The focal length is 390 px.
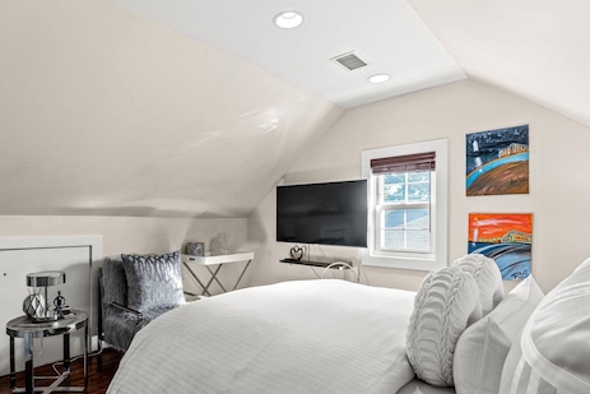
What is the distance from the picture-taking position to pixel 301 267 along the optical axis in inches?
176

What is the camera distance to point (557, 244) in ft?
10.1

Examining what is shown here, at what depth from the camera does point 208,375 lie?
1398mm

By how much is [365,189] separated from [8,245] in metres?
3.15

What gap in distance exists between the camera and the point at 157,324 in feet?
5.86

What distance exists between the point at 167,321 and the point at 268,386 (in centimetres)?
73

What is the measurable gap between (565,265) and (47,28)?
3.69 m

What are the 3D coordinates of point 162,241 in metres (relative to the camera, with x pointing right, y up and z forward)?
(-1.46, -0.49, 4.12)

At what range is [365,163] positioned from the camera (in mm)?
4031

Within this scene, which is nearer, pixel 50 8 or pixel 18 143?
pixel 50 8

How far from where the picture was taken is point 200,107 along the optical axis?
10.2 ft

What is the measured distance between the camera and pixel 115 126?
9.24 ft

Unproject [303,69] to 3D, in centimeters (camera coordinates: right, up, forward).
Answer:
(5, 98, 312)

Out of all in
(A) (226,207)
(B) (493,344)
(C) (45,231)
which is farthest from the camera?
(A) (226,207)

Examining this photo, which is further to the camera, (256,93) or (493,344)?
(256,93)

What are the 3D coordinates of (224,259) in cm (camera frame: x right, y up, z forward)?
(-79, -70, 423)

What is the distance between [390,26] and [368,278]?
7.70 ft

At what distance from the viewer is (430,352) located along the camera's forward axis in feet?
4.14

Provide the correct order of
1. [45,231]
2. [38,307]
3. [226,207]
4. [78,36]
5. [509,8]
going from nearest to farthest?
[509,8]
[78,36]
[38,307]
[45,231]
[226,207]

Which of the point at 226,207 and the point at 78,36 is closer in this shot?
the point at 78,36

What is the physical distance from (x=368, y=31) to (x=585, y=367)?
7.64 feet

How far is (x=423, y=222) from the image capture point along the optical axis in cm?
375

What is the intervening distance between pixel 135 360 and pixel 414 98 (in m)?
3.21
